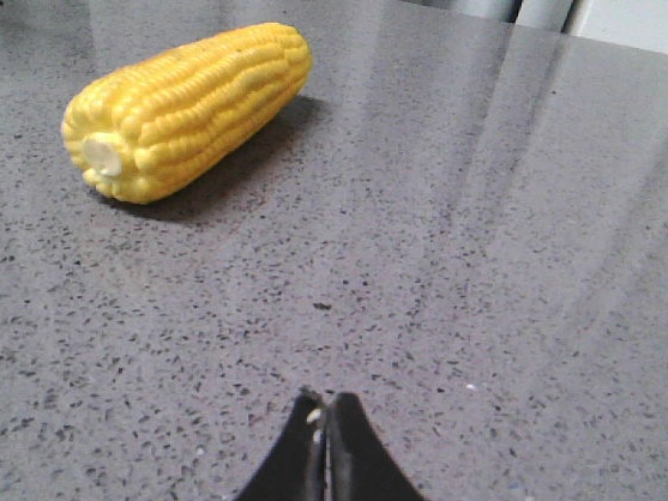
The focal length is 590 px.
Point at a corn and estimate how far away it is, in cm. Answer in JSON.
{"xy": [187, 108], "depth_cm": 22.4}
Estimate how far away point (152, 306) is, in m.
0.193
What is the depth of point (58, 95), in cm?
30.4
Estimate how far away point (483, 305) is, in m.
0.222
